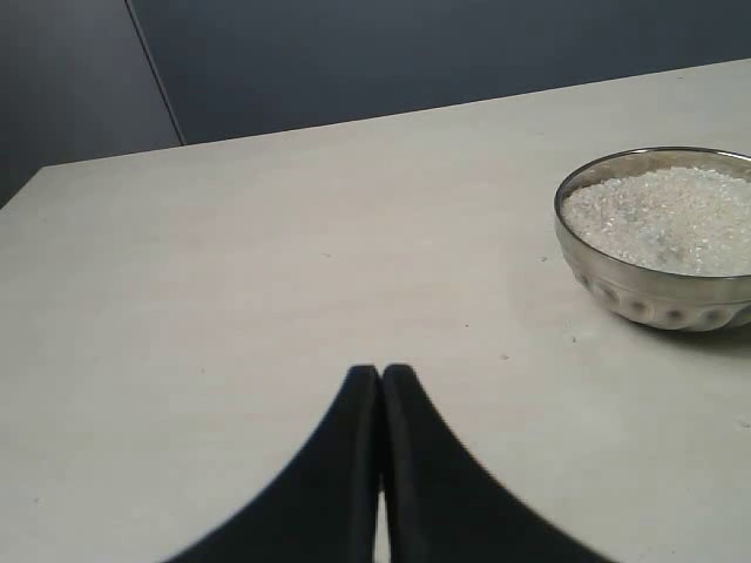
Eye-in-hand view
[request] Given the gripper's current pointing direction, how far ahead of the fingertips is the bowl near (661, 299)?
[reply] The gripper's remaining advance to be level with the bowl near (661, 299) is 16.8 cm.
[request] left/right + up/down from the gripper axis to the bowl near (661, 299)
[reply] To center the bowl near (661, 299) on the tool axis, the gripper moves 14.4 cm right and 5.3 cm down.
